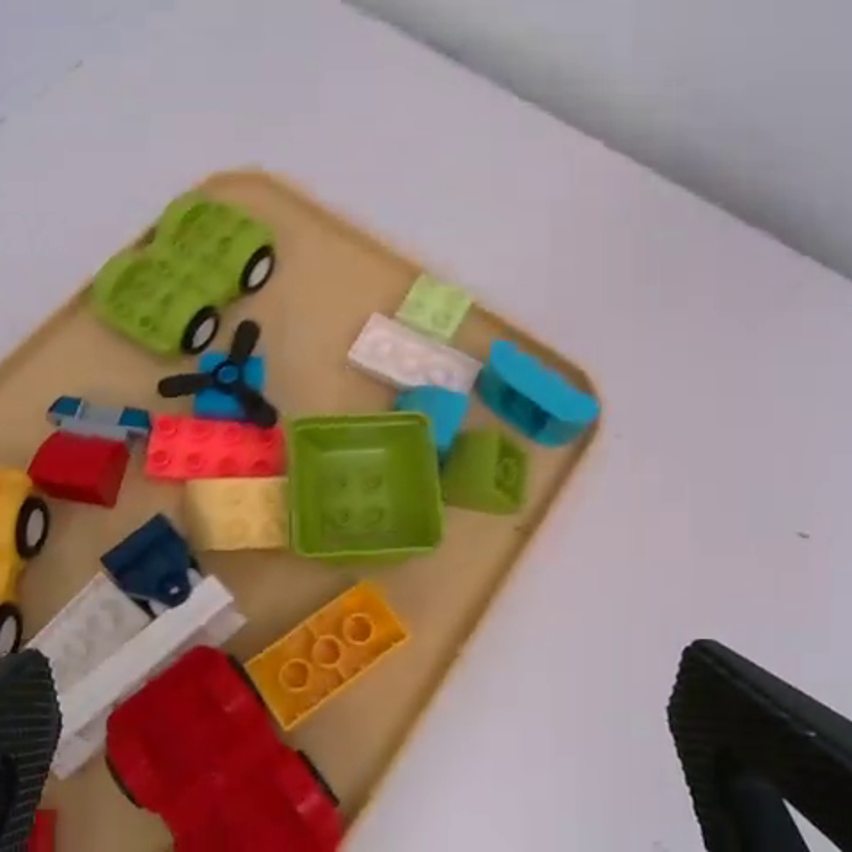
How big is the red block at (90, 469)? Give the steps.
Real size ~ 4.0 cm
Opposite edges: (35, 458), (124, 476)
Size in the image = sqrt((124 - 35)**2 + (476 - 458)**2) = 91 px
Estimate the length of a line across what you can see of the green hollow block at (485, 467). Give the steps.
Real size ~ 3.9 cm
Opposite edges: (481, 509), (489, 430)
Size in the image = sqrt((489 - 481)**2 + (509 - 430)**2) = 79 px
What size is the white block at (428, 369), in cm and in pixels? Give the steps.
Real size ~ 6.5 cm
Opposite edges: (359, 337), (470, 389)
Size in the image = sqrt((470 - 359)**2 + (389 - 337)**2) = 123 px
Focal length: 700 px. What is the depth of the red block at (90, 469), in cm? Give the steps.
Depth = focal length * real size / size in the image = 700 * 4.0 / 91 = 30.8 cm
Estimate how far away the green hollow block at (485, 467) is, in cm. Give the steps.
Depth = focal length * real size / size in the image = 700 * 3.9 / 79 = 34.6 cm
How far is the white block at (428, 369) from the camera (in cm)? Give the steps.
Depth = focal length * real size / size in the image = 700 * 6.5 / 123 = 37.0 cm
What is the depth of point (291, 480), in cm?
30.4
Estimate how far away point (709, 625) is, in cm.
33.7
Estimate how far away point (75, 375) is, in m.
0.361
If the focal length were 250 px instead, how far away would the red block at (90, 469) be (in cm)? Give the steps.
Depth = focal length * real size / size in the image = 250 * 4.0 / 91 = 11.0 cm
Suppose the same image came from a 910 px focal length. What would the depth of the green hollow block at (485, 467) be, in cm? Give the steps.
Depth = focal length * real size / size in the image = 910 * 3.9 / 79 = 44.9 cm
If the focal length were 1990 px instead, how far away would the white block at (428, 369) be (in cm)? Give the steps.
Depth = focal length * real size / size in the image = 1990 * 6.5 / 123 = 105.2 cm
